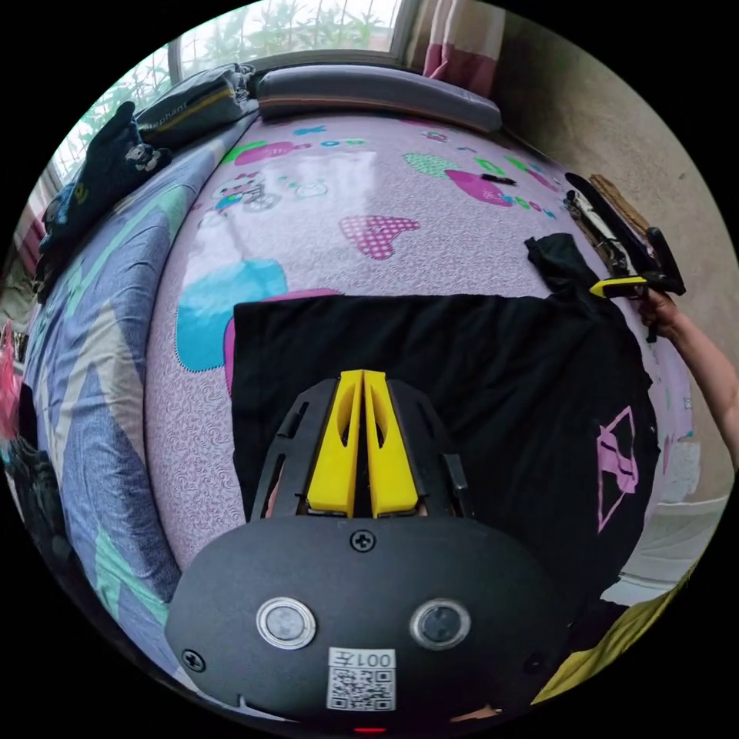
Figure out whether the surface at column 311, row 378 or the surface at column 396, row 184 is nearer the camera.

surface at column 311, row 378

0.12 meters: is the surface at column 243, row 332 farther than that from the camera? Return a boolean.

true

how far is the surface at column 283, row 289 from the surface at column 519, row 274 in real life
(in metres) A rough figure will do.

0.33

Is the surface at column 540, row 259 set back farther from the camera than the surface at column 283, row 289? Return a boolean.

true

